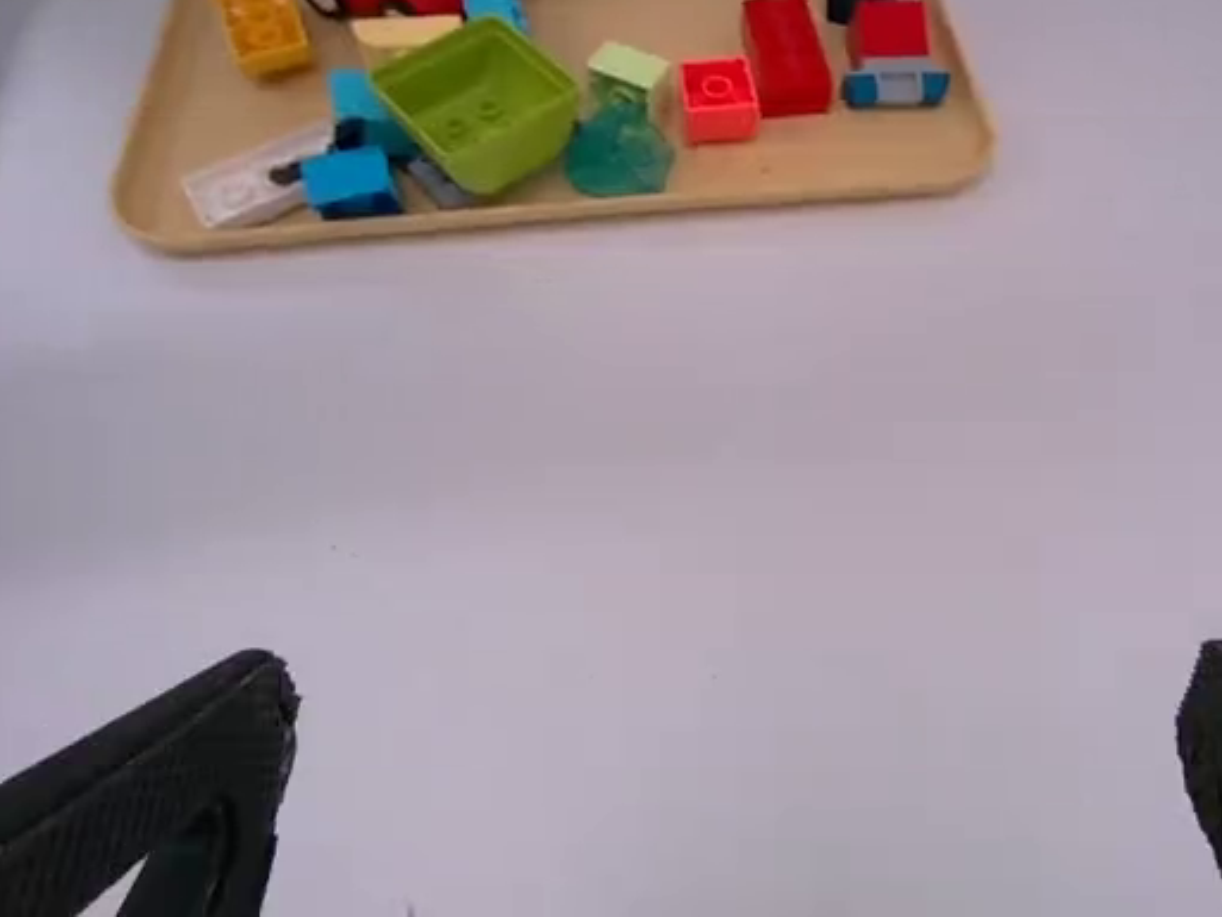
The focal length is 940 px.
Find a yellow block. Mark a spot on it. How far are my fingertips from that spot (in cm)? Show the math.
Where the fingertips would meet: at (746, 699), depth ≈ 9.5 cm
Yellow block: at (263, 22), depth ≈ 42.8 cm
Ahead = object depth − fingertip depth = 42.8 − 9.5 = 33.3 cm
Right of the fingertips ≈ -22.0 cm
Down from the fingertips ≈ -18.9 cm
Total distance = √(ahead² + right² + down²) = √(33.3² + (-22.0)² + (-18.9)²) = 44.2 cm
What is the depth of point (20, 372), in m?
0.350
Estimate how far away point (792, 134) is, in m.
0.429
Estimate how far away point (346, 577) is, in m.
0.310
